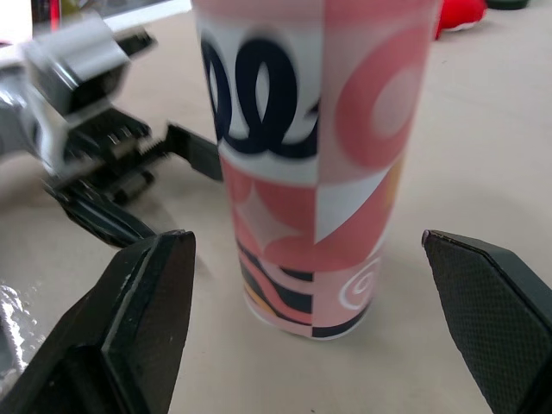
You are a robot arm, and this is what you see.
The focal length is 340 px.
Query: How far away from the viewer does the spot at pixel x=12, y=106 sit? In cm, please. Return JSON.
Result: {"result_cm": 22.1}
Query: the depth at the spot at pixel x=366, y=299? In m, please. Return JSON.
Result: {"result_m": 0.154}
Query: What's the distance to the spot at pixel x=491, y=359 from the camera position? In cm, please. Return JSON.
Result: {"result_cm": 7.1}
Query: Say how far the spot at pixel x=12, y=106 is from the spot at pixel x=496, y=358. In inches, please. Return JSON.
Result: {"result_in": 11.2}
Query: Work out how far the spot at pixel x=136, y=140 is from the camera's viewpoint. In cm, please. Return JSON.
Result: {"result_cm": 22.1}
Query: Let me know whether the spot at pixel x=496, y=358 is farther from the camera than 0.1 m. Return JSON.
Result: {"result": false}
